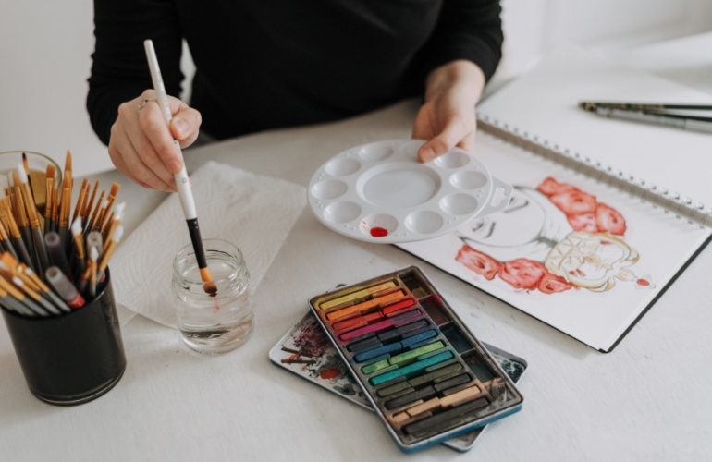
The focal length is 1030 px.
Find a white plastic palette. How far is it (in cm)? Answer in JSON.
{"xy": [401, 191], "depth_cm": 84.9}
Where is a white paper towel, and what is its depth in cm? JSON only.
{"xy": [217, 217], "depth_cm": 88.3}
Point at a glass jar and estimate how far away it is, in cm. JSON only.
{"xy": [218, 308], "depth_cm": 74.8}
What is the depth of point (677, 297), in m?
0.78
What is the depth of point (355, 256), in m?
0.84
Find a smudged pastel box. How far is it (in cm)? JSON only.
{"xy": [341, 382], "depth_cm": 72.3}
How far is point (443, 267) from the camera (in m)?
0.81
